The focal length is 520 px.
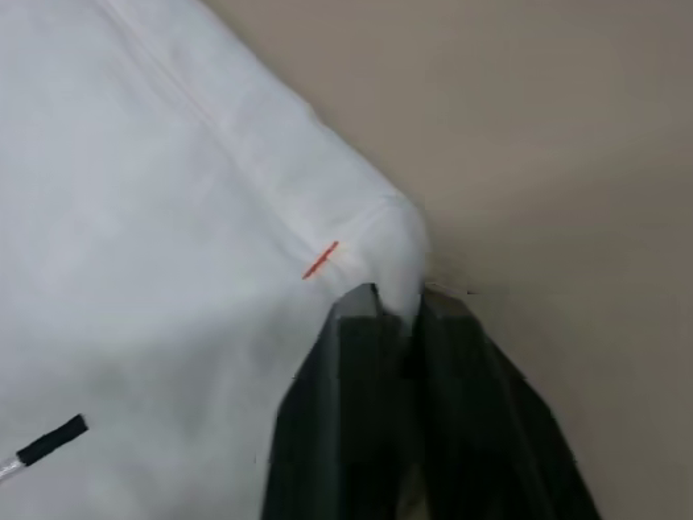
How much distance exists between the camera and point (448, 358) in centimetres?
7.6

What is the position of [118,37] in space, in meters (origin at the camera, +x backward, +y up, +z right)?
(-0.123, 0.053, -0.054)

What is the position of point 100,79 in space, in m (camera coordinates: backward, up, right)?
(-0.119, 0.042, -0.057)

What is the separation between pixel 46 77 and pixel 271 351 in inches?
3.28

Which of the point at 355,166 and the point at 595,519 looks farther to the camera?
the point at 355,166

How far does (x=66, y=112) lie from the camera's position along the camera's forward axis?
0.12m

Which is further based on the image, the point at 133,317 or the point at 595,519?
the point at 133,317

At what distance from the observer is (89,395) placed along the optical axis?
3.91 inches

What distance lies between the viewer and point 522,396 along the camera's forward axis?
71 mm

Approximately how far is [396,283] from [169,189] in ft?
0.17

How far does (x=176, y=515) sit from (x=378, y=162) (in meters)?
0.07

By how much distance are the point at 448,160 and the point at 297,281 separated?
0.04 m

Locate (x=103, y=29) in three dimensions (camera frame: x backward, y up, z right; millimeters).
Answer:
(-122, 54, -57)

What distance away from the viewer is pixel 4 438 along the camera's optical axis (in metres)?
0.10

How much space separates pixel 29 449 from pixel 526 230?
105mm

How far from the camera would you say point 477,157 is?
4.17 inches

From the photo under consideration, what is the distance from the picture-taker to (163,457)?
0.309ft

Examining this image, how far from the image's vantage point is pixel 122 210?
0.11 m

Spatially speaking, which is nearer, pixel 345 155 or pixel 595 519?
pixel 595 519

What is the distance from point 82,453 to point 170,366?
23 mm

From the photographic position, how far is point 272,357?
0.317 ft
